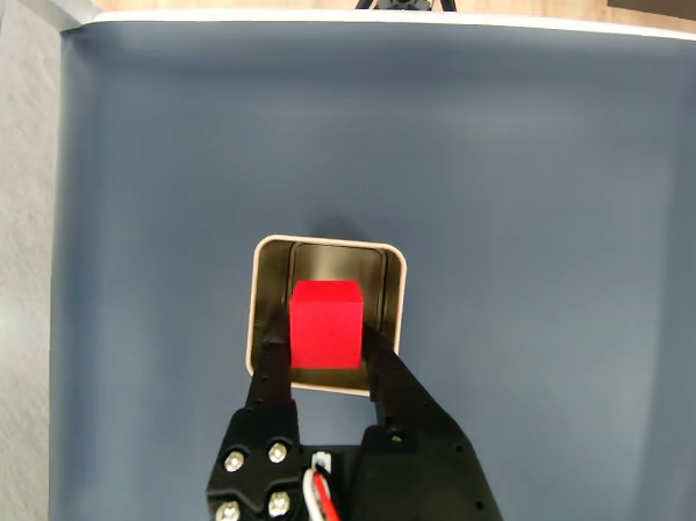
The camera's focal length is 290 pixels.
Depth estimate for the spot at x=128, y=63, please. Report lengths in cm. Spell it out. Nineteen centimetres
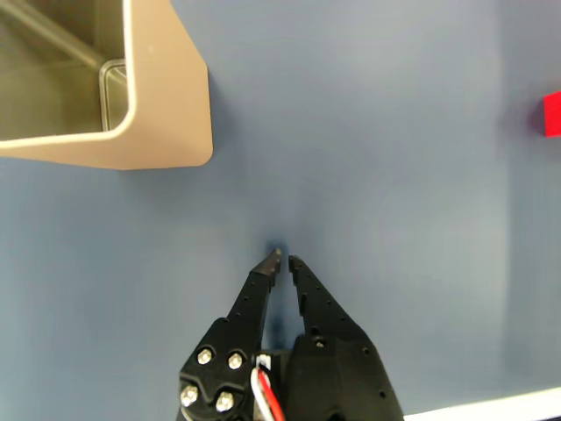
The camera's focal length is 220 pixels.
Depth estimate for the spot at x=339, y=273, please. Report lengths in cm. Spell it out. Fourteen centimetres
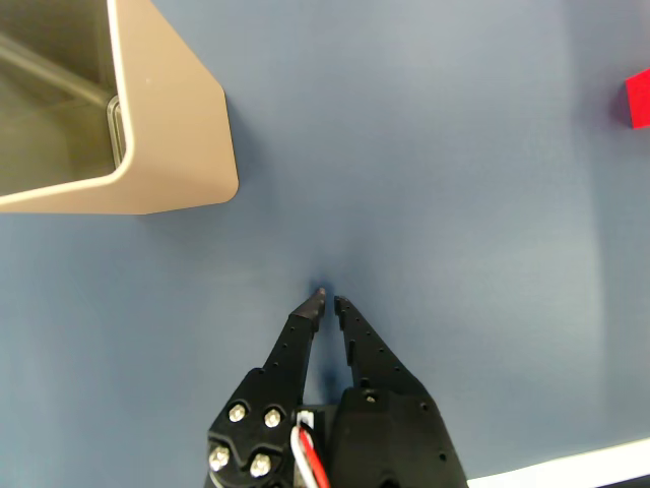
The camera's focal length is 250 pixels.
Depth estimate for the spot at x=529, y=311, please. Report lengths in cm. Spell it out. Fourteen centimetres
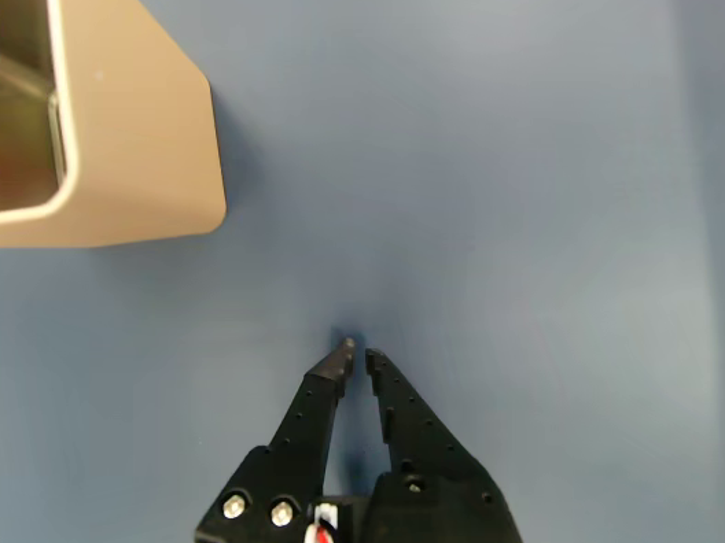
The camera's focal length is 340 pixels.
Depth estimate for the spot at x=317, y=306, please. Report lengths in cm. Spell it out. Fourteen centimetres
